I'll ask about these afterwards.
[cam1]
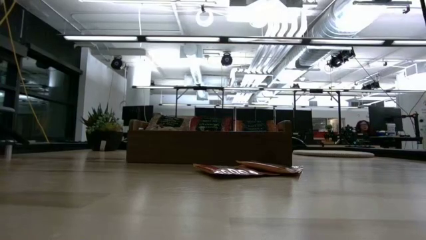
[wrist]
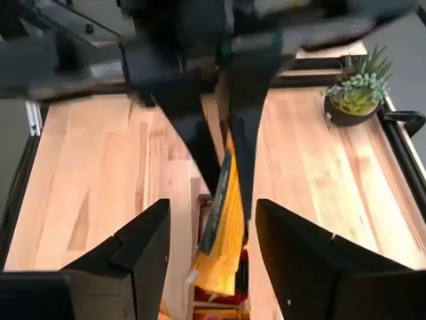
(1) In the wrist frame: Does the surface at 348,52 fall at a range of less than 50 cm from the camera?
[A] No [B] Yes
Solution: A
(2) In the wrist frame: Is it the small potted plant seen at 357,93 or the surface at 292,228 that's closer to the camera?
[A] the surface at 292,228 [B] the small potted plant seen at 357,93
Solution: A
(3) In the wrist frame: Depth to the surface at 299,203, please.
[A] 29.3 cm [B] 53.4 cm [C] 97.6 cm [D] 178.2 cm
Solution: B
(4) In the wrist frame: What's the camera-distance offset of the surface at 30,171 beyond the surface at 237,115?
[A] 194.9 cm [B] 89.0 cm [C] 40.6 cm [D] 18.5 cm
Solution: C
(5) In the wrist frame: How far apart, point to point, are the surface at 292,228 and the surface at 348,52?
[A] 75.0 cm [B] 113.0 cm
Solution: A
